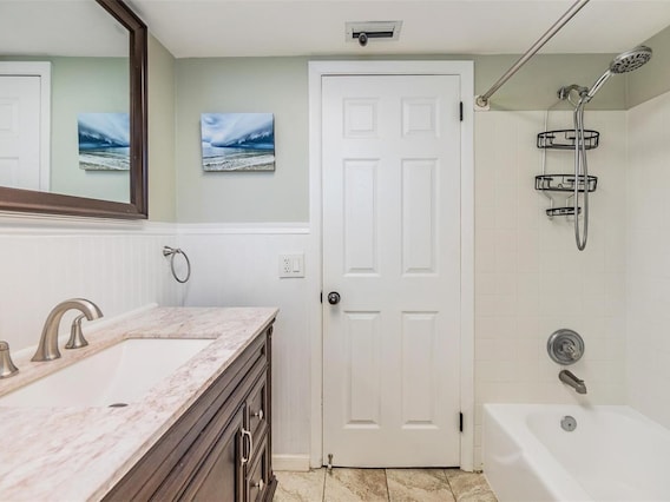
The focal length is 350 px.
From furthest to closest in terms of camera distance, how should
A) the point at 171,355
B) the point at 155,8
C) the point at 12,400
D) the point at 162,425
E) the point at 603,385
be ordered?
the point at 603,385
the point at 155,8
the point at 171,355
the point at 12,400
the point at 162,425

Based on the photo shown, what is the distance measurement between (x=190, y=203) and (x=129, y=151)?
1.50ft

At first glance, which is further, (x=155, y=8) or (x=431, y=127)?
(x=431, y=127)

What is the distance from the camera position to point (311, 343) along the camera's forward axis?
189 cm

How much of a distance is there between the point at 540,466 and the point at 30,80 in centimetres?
215

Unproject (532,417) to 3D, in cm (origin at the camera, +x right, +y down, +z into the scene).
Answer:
(102, 86, 175)

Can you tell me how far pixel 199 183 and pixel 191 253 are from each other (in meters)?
0.39

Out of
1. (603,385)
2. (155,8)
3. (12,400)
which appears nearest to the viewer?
(12,400)

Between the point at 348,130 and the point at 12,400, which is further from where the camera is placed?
the point at 348,130

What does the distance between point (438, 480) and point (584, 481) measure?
0.69m

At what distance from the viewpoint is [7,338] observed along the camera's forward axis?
1.01 meters

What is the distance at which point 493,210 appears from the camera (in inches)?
72.1

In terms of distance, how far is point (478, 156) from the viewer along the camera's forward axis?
1.83m

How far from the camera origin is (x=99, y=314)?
0.95 metres

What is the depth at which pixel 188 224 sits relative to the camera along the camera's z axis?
1.93 meters

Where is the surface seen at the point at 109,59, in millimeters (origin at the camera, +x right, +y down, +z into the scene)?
(-882, -752, 1398)

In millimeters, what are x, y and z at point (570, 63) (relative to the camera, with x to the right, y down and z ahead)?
(1258, -1005, 1799)

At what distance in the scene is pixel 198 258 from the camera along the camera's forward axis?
1.93 meters

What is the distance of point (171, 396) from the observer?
2.54 ft

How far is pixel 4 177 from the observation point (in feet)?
3.17

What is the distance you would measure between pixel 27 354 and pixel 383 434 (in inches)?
62.5

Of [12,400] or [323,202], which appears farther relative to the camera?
[323,202]

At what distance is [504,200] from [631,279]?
775 mm
